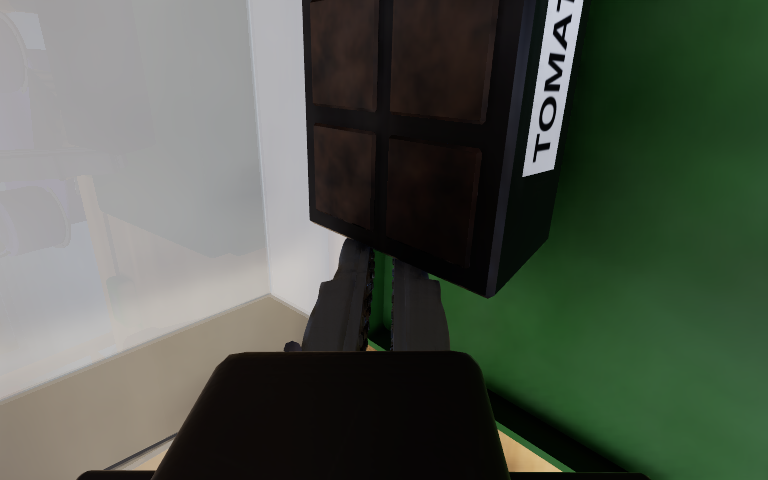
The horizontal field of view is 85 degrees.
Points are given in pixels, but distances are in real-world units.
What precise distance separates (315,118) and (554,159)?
85mm

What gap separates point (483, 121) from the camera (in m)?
0.10

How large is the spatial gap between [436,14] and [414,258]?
0.227 feet

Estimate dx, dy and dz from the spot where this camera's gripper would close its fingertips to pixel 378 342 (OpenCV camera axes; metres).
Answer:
(-0.003, 0.056, 0.083)

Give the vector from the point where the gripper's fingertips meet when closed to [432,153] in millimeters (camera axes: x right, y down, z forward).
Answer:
(14, -30, -50)

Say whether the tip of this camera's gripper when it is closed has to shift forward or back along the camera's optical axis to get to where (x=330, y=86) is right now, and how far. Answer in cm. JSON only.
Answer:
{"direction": "back", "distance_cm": 2.5}

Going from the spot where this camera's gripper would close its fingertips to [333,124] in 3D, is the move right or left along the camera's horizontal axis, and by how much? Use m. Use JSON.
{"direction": "left", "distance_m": 0.018}

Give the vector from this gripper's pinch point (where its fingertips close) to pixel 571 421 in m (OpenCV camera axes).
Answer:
(0.082, 0.074, 0.017)

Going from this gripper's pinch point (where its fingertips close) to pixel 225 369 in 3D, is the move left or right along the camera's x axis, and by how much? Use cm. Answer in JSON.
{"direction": "left", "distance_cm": 1.8}

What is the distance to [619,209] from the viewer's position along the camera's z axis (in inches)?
5.96

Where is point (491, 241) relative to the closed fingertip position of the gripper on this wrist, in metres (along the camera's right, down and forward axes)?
(0.029, -0.005, -0.056)

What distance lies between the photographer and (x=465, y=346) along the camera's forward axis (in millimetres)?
220

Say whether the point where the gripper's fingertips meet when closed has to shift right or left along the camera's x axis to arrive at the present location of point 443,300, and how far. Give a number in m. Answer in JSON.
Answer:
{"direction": "right", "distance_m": 0.032}

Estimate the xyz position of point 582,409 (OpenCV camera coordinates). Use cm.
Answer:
(8.5, 7.2, 18.0)

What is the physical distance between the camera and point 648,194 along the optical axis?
144mm

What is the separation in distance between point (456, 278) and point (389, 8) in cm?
8.0

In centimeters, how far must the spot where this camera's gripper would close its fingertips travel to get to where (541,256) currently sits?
6.7

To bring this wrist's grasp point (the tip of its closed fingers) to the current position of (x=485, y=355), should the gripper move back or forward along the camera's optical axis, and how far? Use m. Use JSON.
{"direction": "forward", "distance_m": 0.043}

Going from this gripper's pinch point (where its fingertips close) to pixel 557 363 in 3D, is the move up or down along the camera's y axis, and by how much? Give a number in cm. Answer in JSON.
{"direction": "down", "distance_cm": 4.9}

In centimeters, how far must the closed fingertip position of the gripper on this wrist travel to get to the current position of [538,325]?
7.8
